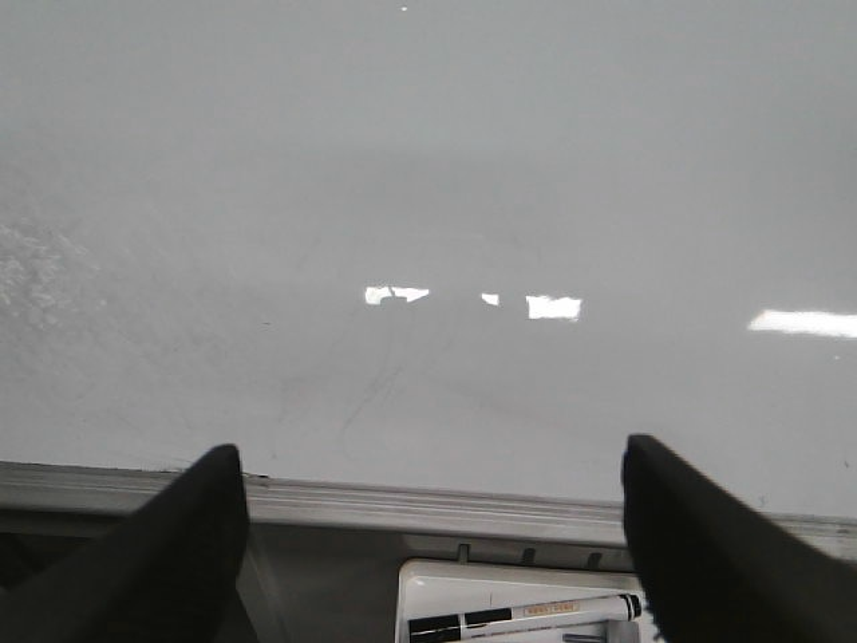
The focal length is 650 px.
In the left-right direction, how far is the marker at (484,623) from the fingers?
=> right by 3.3 centimetres
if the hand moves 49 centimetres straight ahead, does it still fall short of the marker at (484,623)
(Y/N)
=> N
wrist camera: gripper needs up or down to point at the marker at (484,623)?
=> down
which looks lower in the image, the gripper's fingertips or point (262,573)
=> point (262,573)
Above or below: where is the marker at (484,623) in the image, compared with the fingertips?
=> below
